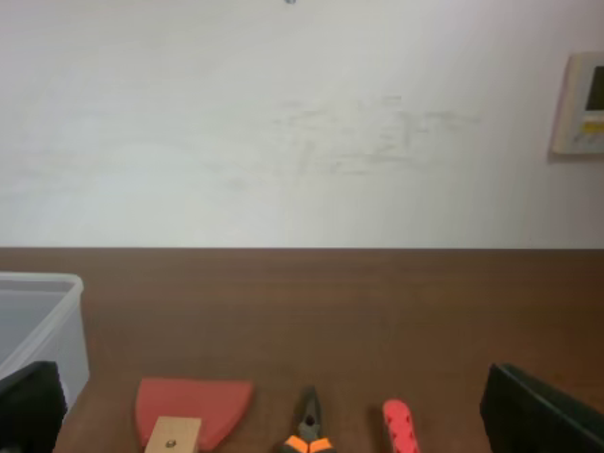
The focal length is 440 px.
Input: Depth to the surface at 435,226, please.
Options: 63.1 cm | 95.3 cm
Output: 63.1 cm
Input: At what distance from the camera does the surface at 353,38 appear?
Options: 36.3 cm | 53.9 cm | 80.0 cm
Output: 53.9 cm
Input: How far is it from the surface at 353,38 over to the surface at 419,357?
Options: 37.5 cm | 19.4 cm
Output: 37.5 cm
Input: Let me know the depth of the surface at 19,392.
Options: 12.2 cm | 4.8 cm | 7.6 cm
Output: 7.6 cm
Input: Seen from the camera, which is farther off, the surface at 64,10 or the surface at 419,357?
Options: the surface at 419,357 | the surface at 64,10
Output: the surface at 64,10
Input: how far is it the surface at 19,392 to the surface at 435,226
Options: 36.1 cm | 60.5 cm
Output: 60.5 cm
